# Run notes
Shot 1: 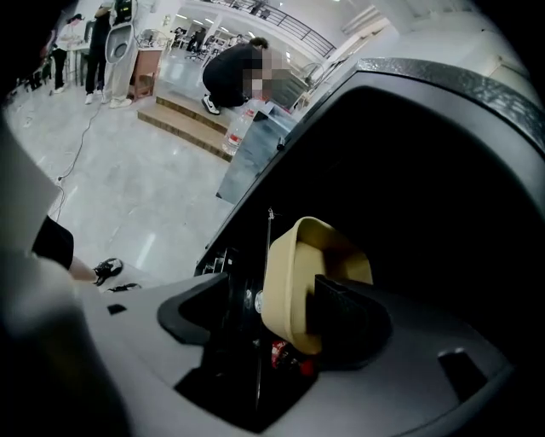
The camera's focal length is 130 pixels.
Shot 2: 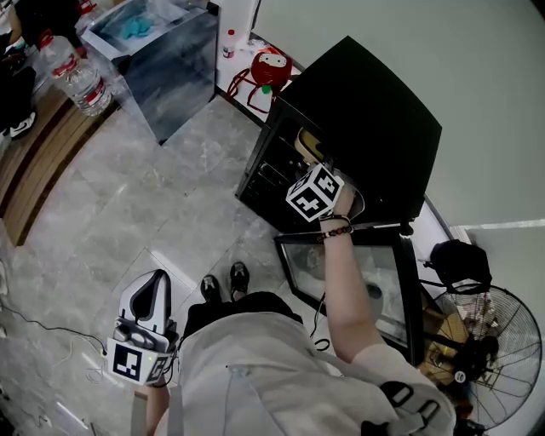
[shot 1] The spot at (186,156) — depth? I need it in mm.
about 1097 mm

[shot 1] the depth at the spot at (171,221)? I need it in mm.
about 802 mm

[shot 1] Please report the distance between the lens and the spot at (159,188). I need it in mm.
about 834 mm

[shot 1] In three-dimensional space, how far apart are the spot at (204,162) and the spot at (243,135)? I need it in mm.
about 482 mm

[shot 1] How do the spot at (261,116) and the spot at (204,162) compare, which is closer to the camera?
the spot at (261,116)

